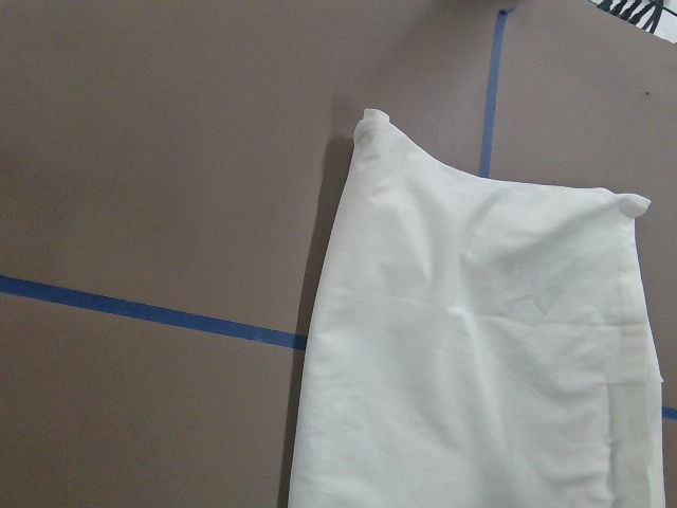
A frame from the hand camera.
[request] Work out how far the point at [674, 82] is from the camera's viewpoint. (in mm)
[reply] roughly 534 millimetres
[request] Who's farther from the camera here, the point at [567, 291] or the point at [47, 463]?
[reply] the point at [567, 291]
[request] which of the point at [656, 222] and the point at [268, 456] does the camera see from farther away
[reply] the point at [656, 222]
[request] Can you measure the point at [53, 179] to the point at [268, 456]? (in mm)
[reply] roughly 230 millimetres
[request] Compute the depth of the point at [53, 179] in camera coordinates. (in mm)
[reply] roughly 320 millimetres
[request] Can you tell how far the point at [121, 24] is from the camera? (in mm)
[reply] roughly 353 millimetres
